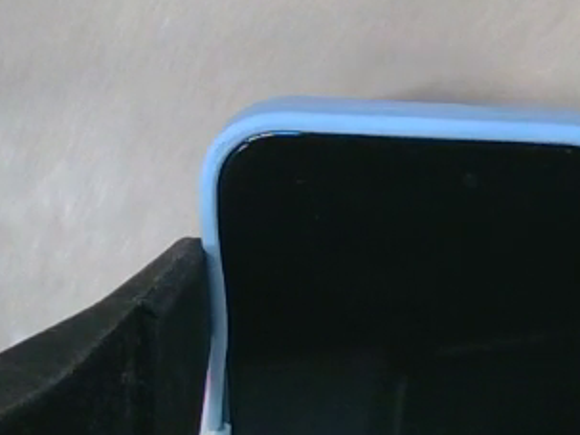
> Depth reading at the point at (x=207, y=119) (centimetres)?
19.8 cm.
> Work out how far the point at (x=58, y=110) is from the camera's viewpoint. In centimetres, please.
20.2 cm.
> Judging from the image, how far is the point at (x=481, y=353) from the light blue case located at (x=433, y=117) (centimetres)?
4.3 cm.
